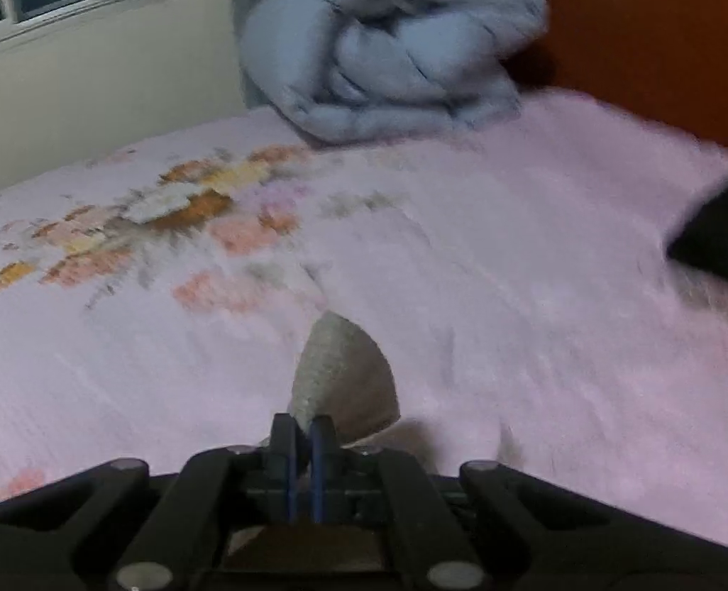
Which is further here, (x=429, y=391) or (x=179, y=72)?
(x=179, y=72)

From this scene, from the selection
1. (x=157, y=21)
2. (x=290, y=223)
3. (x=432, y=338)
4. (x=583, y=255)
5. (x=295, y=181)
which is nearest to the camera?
(x=432, y=338)

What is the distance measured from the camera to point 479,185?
0.633m

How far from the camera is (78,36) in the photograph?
54.35 inches

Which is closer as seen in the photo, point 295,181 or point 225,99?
point 295,181

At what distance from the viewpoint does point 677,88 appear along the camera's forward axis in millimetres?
663

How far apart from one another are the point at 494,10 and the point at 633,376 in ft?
2.197

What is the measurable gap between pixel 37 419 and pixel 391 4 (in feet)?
2.496

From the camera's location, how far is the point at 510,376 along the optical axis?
340 millimetres

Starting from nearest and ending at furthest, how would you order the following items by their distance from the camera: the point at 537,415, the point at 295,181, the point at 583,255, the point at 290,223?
the point at 537,415
the point at 583,255
the point at 290,223
the point at 295,181

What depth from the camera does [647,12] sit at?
65.2cm

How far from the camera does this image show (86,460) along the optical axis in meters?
0.304

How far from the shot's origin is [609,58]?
77.4cm

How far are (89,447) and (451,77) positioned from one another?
75.4cm

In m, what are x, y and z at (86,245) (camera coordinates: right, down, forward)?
(-0.367, -0.068, 0.636)

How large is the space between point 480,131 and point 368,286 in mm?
493

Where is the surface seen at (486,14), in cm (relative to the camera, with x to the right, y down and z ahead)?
(20.9, -45.1, 75.7)

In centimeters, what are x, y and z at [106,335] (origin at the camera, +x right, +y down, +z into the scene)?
(-23.1, 3.6, 43.7)

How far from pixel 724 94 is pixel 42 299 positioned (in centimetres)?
92.8

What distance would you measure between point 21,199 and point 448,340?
100.0 centimetres

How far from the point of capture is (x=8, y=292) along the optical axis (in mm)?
546

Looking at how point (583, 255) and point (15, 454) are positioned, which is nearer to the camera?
point (15, 454)

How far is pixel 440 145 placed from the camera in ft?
2.565
